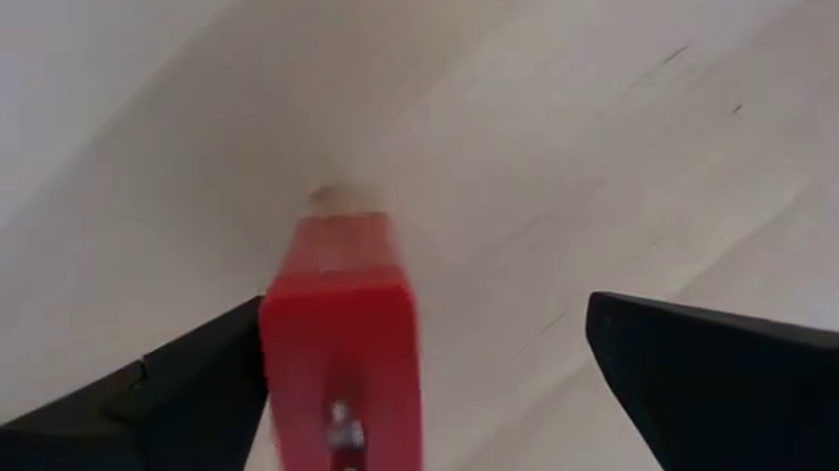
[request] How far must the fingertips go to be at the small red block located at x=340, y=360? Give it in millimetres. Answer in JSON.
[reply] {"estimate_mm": 33}
